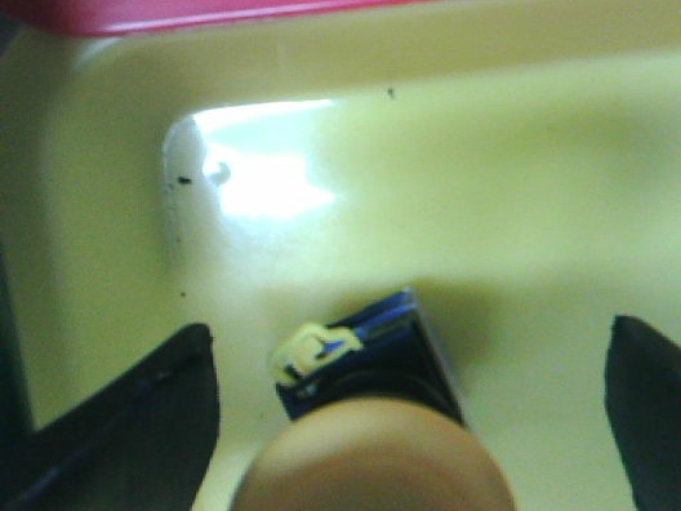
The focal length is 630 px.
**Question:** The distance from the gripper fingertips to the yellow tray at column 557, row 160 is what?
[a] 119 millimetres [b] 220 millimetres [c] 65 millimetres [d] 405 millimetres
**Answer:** [c]

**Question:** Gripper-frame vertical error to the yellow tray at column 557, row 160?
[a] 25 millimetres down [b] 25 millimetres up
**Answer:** [b]

